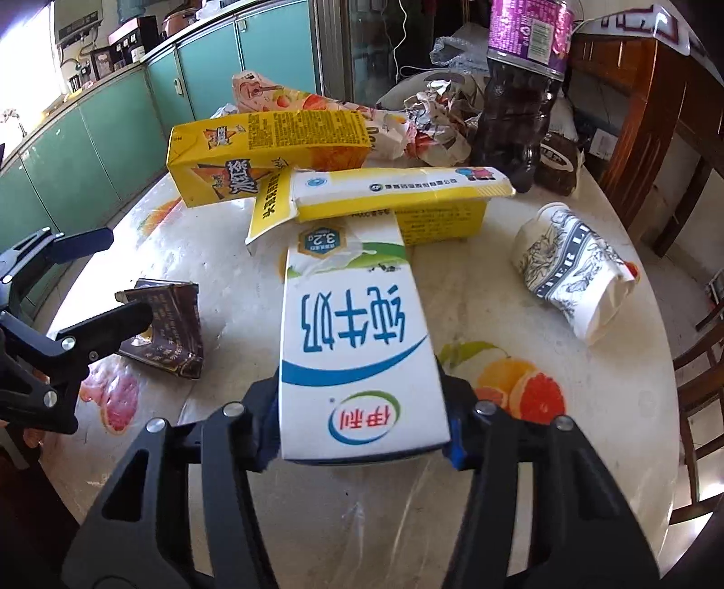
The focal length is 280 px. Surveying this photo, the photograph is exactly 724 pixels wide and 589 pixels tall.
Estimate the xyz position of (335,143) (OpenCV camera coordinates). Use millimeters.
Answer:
(-15, -86, 155)

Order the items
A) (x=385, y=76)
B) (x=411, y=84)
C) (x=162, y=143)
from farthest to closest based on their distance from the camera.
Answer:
(x=162, y=143), (x=385, y=76), (x=411, y=84)

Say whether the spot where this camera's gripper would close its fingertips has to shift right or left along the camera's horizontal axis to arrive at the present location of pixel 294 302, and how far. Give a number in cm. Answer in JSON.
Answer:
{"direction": "left", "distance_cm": 2.5}

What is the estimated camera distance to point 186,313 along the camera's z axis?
11.7cm

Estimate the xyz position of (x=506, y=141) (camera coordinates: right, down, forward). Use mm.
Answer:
(115, -113, 178)

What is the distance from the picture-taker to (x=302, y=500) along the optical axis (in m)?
0.088

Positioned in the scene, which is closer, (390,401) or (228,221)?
(390,401)

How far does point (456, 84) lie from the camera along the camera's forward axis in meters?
0.477

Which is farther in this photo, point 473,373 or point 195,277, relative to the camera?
point 195,277

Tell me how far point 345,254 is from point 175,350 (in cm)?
10.2

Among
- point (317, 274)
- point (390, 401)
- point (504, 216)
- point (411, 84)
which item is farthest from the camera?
point (411, 84)

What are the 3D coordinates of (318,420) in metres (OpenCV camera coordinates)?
(-0.012, 0.040, 0.074)

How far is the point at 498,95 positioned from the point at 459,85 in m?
0.451

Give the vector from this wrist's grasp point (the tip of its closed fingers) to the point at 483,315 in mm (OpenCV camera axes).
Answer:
(66, -19, 11)

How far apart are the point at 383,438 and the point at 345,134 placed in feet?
0.539

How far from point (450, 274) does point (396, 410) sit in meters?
0.103

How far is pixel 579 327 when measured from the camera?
10.7 centimetres

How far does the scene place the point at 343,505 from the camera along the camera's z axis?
0.087m

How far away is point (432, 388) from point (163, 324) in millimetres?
131

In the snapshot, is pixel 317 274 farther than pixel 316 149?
No

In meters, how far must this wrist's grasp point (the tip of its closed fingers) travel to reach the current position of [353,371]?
0.047

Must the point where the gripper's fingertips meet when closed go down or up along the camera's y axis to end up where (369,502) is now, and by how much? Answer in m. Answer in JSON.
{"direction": "down", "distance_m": 0.052}

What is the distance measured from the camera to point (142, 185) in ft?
3.871

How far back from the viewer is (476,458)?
6.0cm

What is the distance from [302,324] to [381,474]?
71mm

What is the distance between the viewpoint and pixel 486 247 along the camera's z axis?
172 mm

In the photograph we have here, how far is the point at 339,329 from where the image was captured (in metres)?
0.092
